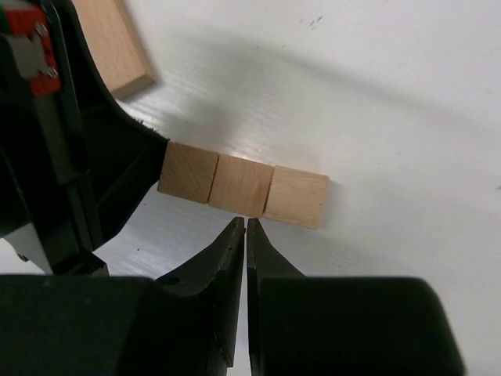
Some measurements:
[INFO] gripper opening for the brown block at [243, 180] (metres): 0.030
